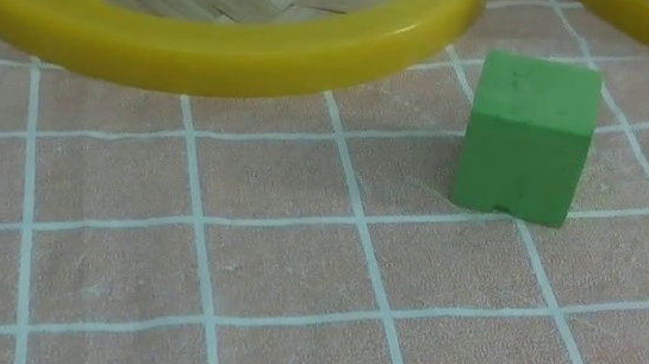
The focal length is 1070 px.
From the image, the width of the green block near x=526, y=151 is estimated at 3.5 centimeters.
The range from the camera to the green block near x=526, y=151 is 30.8 centimeters.
